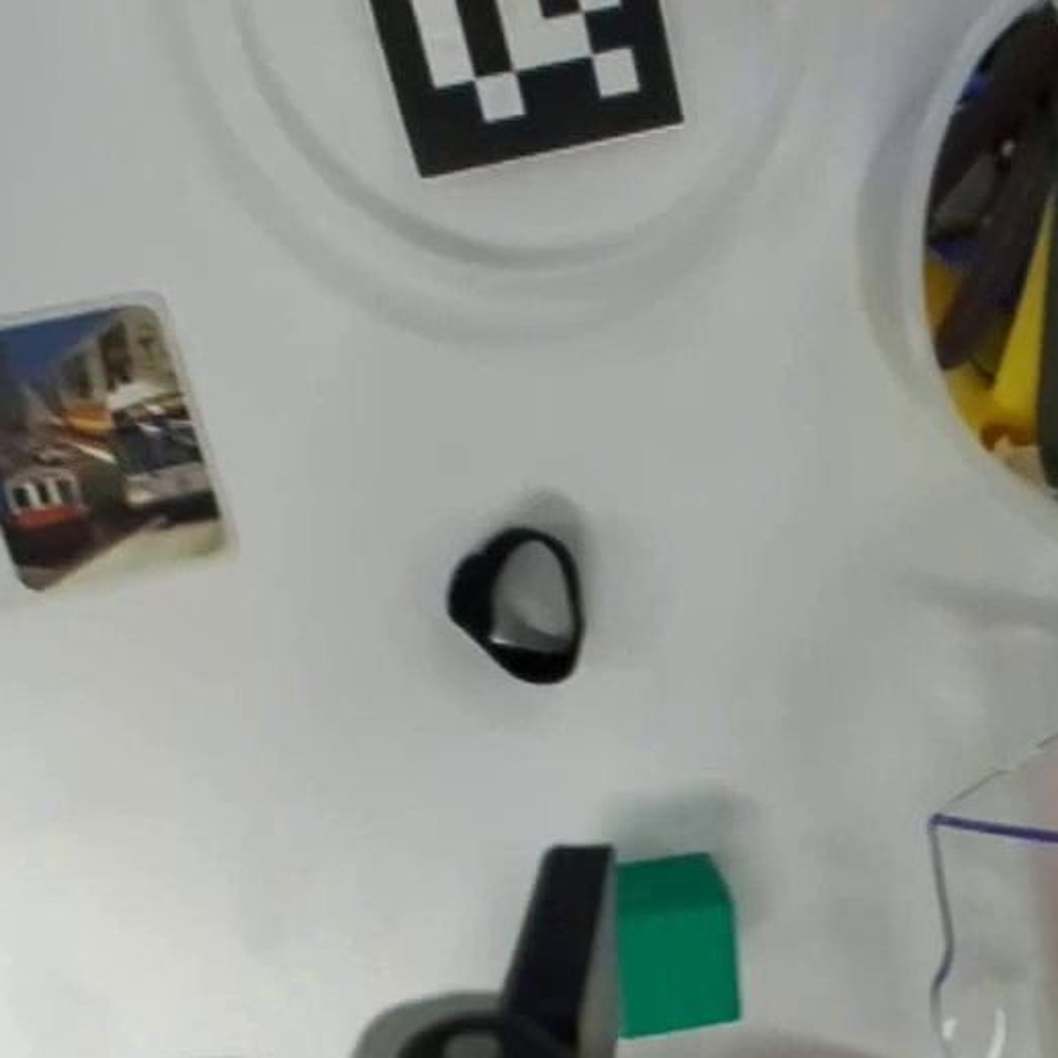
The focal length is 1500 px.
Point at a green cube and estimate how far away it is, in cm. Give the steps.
Position in the image: (678, 946)
Edges: (671, 855), (682, 1033)
Span in pixels = sqrt((682 - 671)^2 + (1033 - 855)^2) = 178 px
True span: about 4.0 cm
Distance = focal length * true span / span in pixels = 1500 * 4.0 / 178 = 33.7 cm
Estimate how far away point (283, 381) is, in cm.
30.3
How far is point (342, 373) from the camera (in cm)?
30.4
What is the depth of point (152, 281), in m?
0.29
